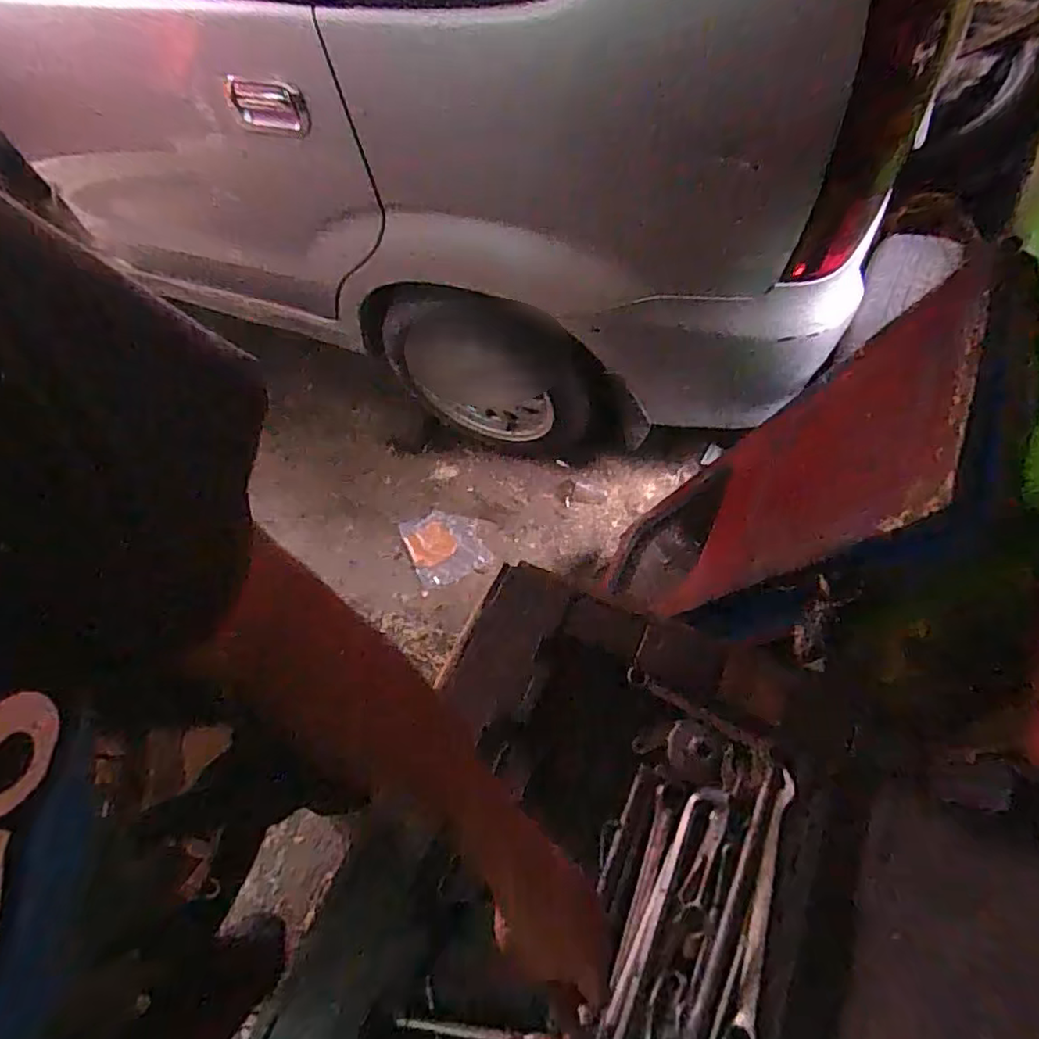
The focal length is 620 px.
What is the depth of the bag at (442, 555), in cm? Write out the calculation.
Edge pixels: (409, 559), (483, 536)
Actual size ≈ 20.9 cm
Apparent size = sqrt((483 - 409)^2 + (559 - 536)^2) = 77 px
Depth = focal length * actual size / apparent size = 620 * 20.9 / 77 = 168.3 cm
